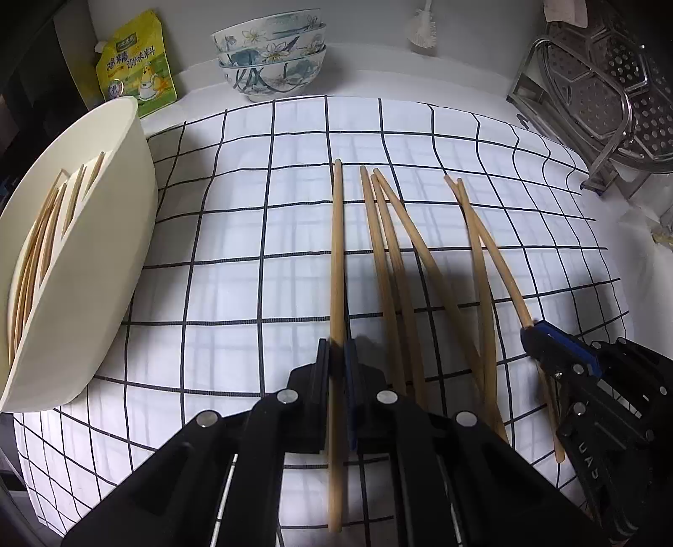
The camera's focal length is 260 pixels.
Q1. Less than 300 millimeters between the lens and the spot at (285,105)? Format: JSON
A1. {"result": true}

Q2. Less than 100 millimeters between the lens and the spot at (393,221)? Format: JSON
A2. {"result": false}

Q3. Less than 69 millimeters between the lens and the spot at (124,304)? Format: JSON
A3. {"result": false}

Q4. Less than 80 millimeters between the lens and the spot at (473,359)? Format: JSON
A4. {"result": false}

